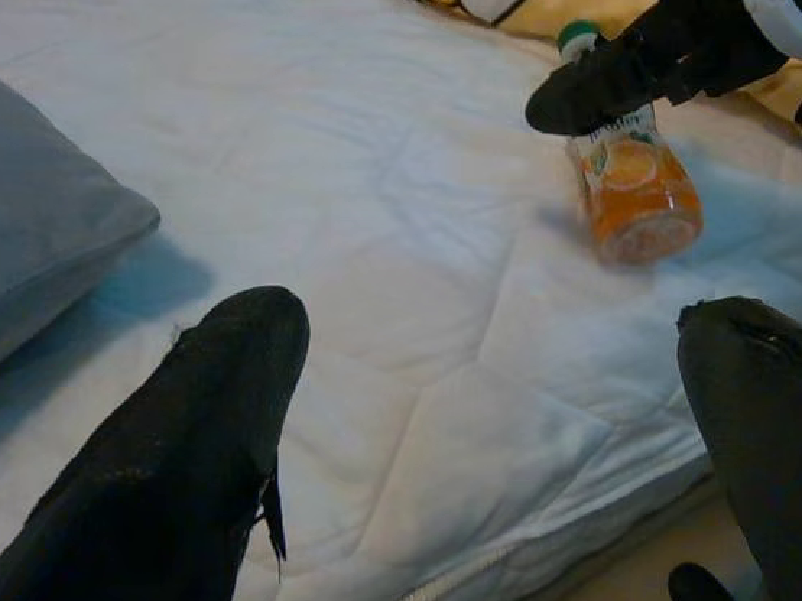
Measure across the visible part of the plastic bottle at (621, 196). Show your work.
Physical span: about 5.2 cm
Endpoints: (587, 212), (683, 169)
Span in pixels = sqrt((683 - 587)^2 + (212 - 169)^2) = 105 px
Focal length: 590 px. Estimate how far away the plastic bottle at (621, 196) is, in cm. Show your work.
Depth = focal length * physical span / span in pixels = 590 * 5.2 / 105 = 29.2 cm
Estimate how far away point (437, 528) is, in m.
0.29
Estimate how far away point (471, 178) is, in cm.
36.3
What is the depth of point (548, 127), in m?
0.31
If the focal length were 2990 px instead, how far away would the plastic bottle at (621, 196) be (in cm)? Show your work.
Depth = focal length * physical span / span in pixels = 2990 * 5.2 / 105 = 148.1 cm
